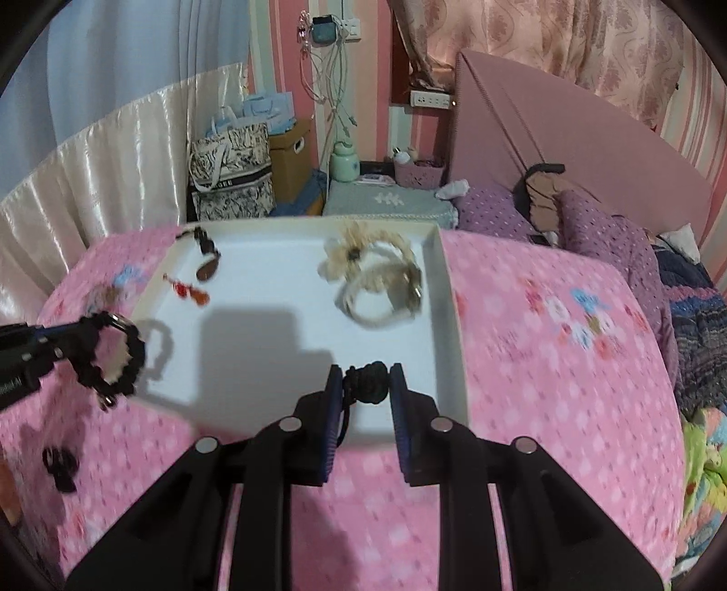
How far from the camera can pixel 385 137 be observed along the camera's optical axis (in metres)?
0.987

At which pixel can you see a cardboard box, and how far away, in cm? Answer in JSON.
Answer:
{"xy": [291, 160], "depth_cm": 86.9}

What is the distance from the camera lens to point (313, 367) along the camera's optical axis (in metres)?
0.236

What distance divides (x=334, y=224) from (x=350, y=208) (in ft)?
2.113

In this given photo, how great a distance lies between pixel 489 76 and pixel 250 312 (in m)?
1.027

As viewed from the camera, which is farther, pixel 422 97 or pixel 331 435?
pixel 422 97

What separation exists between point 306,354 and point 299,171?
917 millimetres

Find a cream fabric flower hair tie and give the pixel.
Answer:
(359, 251)

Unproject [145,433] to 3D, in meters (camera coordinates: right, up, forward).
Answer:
(-0.209, -0.129, 0.183)

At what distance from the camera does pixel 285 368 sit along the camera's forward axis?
234 millimetres

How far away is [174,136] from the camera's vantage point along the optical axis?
0.467 m

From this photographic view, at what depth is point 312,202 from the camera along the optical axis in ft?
3.231

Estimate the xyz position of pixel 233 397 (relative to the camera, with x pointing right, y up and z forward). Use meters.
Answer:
(-0.114, -0.086, 0.215)

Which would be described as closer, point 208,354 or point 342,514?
point 342,514

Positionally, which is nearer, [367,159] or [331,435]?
[331,435]

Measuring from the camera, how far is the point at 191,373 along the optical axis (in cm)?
22.6

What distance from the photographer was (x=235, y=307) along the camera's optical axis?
0.904 ft

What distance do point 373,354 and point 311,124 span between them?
1.054 m

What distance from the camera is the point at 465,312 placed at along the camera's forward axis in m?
0.264

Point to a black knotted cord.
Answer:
(370, 382)
